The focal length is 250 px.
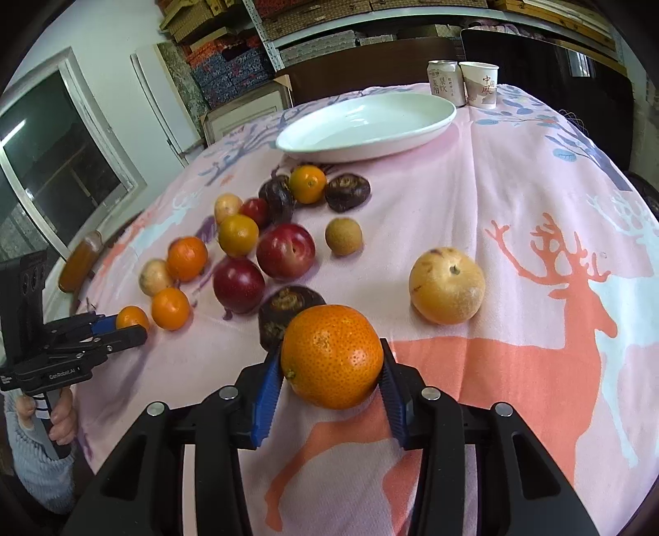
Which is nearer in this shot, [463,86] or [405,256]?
[405,256]

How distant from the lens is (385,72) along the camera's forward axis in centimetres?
84.4

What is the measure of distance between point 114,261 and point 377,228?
1.511ft

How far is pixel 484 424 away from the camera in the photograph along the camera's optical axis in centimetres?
6.1

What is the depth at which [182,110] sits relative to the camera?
111.4cm

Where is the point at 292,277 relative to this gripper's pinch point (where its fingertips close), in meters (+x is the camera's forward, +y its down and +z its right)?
(0.043, -0.039, -0.028)

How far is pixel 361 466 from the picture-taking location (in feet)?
0.31

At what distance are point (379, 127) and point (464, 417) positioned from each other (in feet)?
1.22

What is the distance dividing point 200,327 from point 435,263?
0.580 ft

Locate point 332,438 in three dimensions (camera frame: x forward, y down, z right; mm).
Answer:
(107, 77, 1)

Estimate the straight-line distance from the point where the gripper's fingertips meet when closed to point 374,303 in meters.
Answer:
0.04

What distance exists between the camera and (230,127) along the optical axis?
1.21 m

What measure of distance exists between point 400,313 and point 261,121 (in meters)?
0.68

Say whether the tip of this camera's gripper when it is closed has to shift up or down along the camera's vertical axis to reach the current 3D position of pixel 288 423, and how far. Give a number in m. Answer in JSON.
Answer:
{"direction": "down", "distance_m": 0.039}

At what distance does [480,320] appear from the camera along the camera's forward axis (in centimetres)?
12.0

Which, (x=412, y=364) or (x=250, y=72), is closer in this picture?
(x=412, y=364)

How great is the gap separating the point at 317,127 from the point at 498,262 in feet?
1.19

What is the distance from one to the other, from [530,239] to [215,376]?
238 millimetres

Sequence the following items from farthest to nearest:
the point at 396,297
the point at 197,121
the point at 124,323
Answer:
1. the point at 197,121
2. the point at 124,323
3. the point at 396,297

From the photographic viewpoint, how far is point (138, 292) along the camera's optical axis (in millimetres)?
255

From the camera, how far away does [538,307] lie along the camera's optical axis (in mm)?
110

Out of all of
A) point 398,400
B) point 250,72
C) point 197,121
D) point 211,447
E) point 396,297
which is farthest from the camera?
point 197,121

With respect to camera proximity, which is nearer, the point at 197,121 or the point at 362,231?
the point at 362,231

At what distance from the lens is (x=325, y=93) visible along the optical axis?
1.00 m

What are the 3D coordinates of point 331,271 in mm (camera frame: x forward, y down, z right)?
(179, -7, 0)

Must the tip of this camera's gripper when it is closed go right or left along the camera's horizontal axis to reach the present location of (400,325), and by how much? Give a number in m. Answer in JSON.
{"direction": "right", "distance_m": 0.037}

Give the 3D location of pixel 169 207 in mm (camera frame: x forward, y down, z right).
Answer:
(383, -136, -297)
